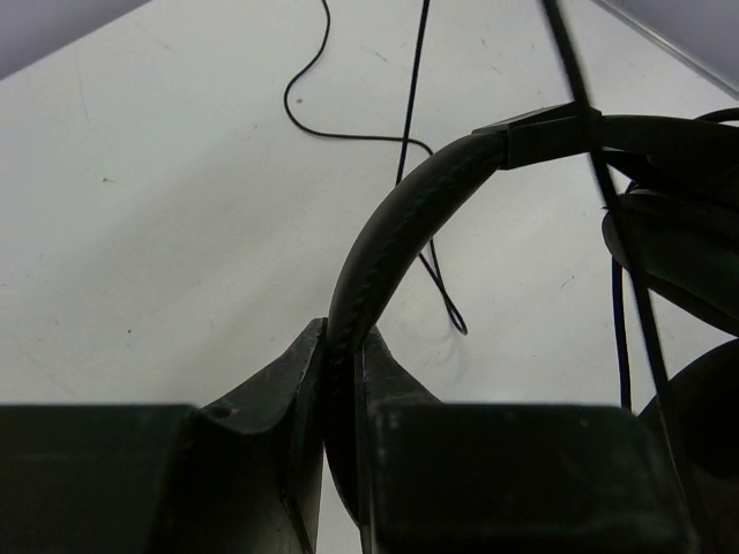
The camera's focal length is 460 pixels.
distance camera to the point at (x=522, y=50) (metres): 0.539
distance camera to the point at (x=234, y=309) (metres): 0.397
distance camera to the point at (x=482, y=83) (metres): 0.514
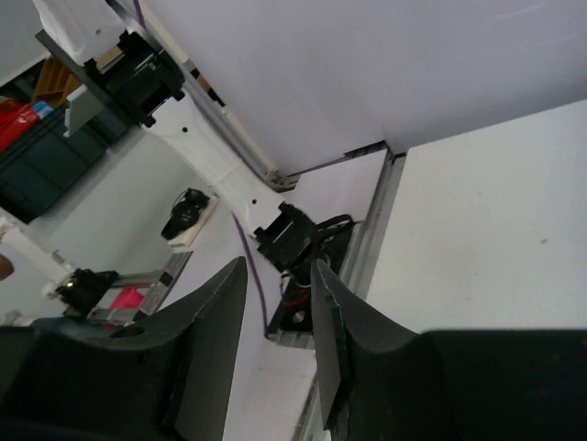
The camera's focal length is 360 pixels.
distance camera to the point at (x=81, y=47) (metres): 0.345
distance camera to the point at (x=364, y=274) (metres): 0.540
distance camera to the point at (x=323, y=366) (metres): 0.096
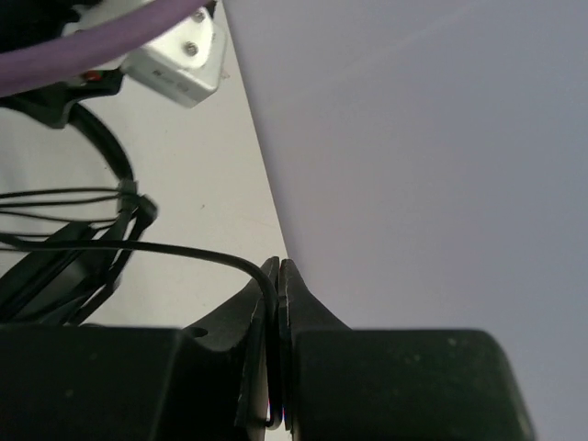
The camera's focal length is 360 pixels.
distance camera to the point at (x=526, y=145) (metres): 0.456
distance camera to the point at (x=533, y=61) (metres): 0.439
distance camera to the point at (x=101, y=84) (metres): 0.189
